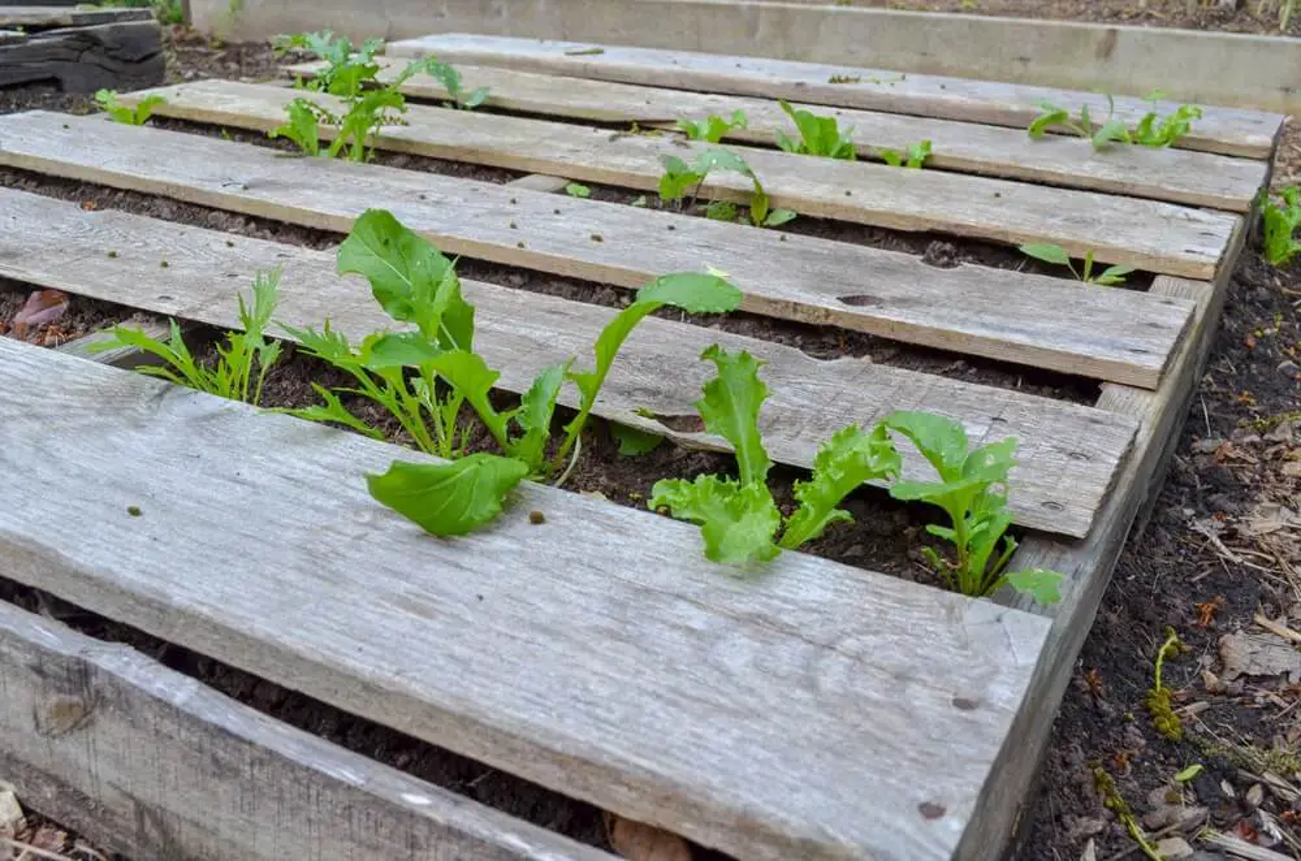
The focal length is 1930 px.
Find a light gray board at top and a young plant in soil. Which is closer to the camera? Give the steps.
Light gray board at top: at (821, 91), depth ≈ 194.3 cm
Young plant in soil: at (465, 377), depth ≈ 109.6 cm
Compare the depths: 109.6 < 194.3
Closer: young plant in soil
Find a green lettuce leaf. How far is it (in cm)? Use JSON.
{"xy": [449, 490], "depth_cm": 104.9}
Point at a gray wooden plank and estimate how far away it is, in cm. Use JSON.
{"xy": [779, 174], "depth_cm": 160.3}
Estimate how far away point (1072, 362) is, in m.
1.254
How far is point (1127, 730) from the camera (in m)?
1.144
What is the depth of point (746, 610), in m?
1.003
